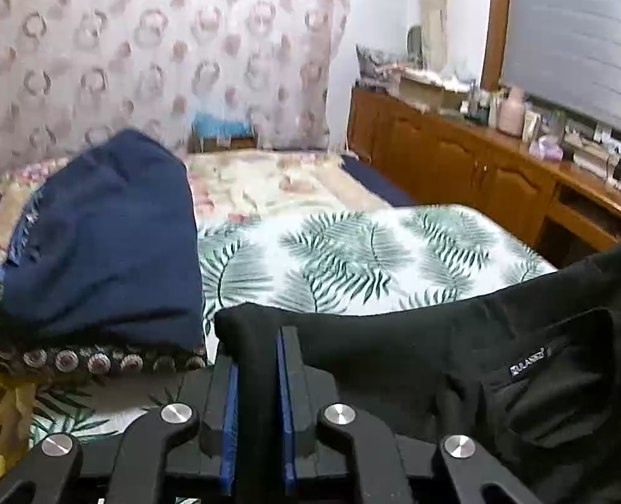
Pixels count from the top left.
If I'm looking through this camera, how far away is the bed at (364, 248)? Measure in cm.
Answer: Around 48 cm.
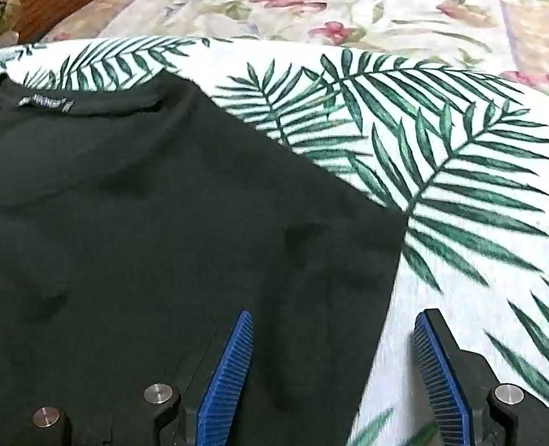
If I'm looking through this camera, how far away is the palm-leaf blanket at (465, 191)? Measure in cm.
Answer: Around 14 cm.
